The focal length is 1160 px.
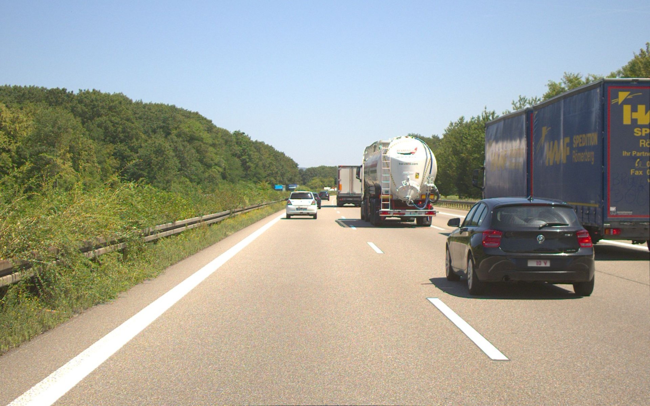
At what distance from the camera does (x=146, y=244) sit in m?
21.5

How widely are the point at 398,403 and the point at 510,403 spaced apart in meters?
0.81

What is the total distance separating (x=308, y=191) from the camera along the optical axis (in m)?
61.4

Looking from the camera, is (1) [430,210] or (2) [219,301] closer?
(2) [219,301]

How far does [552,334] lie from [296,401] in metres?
4.93

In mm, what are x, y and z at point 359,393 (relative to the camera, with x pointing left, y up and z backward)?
(-279, -1459, -8763)

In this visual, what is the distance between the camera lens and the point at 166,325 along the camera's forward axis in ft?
42.6

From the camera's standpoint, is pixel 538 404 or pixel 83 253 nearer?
pixel 538 404

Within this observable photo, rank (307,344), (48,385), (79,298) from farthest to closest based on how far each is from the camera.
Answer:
(79,298) → (307,344) → (48,385)

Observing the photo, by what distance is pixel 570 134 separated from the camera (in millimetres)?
29826

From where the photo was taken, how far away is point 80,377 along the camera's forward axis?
32.0 feet

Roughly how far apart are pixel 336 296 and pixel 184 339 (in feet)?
16.6

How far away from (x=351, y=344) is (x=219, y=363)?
1.86 m

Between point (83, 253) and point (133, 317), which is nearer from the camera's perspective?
point (133, 317)

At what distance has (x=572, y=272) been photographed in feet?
49.1

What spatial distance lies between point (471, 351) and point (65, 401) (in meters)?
4.26

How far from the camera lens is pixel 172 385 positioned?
901 cm

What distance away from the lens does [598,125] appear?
2690 cm

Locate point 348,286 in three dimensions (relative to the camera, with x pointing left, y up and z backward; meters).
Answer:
(-0.42, -1.39, -18.55)

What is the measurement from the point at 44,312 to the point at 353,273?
869cm

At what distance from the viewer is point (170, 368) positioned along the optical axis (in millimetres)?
9932

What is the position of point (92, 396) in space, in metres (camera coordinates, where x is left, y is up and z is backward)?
(1.71, -1.46, -8.62)

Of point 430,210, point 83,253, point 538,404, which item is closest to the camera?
point 538,404
